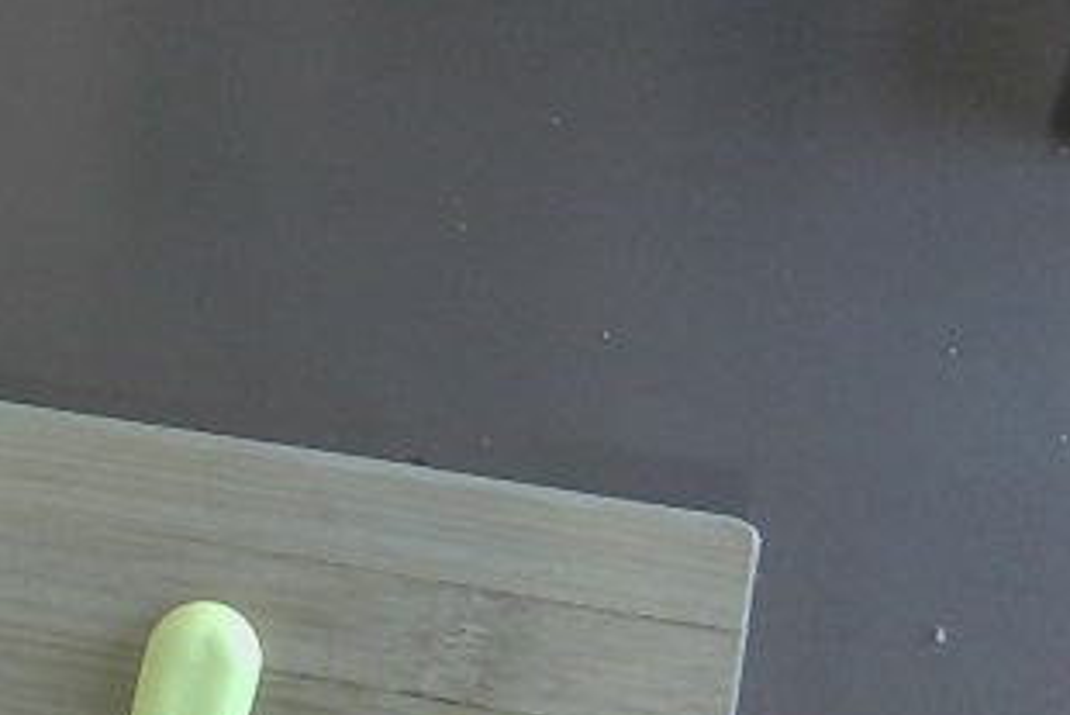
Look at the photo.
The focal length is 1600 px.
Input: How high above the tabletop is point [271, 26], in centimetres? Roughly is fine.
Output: It's 0 cm up.
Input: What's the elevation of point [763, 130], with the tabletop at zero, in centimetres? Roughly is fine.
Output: Its height is 0 cm.
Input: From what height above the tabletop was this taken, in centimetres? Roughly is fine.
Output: The camera is at 32 cm.
